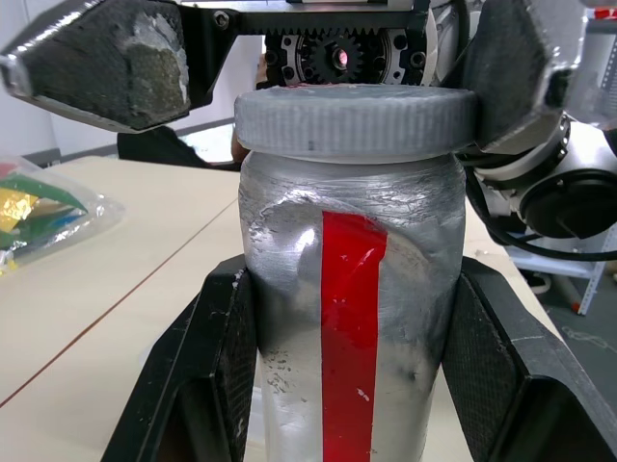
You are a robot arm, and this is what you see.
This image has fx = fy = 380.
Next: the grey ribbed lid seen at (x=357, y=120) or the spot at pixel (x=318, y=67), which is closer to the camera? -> the grey ribbed lid seen at (x=357, y=120)
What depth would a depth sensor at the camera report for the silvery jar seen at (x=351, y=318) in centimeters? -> 7 cm
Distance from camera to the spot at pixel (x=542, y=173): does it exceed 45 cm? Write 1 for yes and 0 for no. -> 0
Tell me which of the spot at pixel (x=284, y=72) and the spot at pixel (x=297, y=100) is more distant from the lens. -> the spot at pixel (x=284, y=72)
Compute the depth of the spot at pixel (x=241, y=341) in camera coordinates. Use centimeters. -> 8 cm
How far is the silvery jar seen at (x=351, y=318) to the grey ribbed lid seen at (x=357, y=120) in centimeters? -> 4 cm
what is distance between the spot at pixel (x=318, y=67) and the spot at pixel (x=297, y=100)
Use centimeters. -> 8 cm
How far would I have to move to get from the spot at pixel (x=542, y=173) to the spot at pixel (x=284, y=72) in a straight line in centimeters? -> 18 cm
